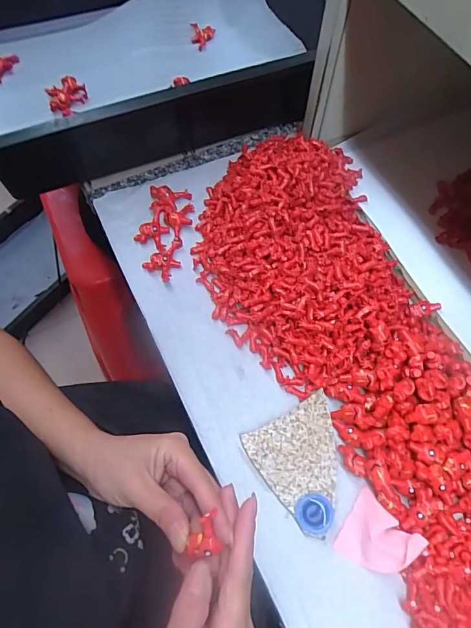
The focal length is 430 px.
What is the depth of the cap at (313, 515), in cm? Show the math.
Endpoints: (313, 493), (313, 537)
Real size ≈ 3.6 cm
Apparent size = 537 − 493 = 44 px
Distance = focal length × real size ÷ apparent size = 430 × 3.6 ÷ 44 = 35.2 cm
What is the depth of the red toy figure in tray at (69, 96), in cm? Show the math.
Endpoints: (49, 107), (84, 84)
Real size ≈ 5.2 cm
Apparent size = √((84 − 49)² + (107 − 84)²) = 42 px
Distance = focal length × real size ÷ apparent size = 430 × 5.2 ÷ 42 = 53.2 cm
